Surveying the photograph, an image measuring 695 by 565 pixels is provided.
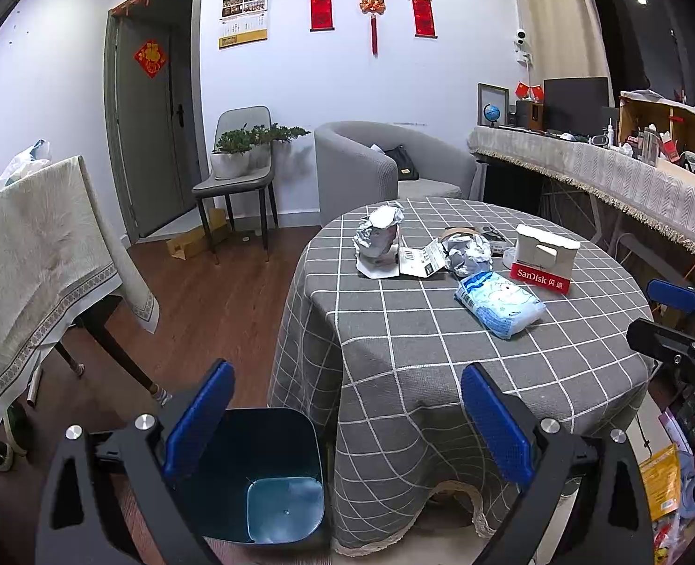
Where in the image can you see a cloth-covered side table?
[30, 253]

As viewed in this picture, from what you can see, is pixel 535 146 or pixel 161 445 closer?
pixel 161 445

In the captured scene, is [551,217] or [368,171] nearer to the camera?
[368,171]

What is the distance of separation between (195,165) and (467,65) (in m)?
2.556

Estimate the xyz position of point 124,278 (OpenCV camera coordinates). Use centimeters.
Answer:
(-47.3, -0.9, 47.4)

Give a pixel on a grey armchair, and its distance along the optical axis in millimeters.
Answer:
(385, 169), 941 millimeters

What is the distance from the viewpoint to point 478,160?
4.989 feet

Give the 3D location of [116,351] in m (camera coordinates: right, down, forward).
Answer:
(-0.580, 0.173, 0.533)

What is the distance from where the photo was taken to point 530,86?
131.8 centimetres

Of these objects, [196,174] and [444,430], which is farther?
[196,174]

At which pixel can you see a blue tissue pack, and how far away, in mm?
(499, 303), 220 mm

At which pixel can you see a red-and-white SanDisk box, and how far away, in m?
[544,264], 0.268 m

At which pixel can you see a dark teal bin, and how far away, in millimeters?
(273,477), 530 millimeters

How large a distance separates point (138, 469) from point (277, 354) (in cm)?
41.0

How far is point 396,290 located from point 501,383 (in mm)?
135

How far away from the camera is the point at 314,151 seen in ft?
5.335

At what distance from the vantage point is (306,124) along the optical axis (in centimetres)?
153.4

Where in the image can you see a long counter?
(605, 182)

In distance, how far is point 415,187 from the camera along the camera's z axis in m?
1.273

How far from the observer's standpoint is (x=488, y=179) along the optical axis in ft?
4.839

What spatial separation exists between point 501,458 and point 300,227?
1849 millimetres

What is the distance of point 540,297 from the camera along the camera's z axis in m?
0.249

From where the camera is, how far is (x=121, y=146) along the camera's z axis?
152.4 centimetres
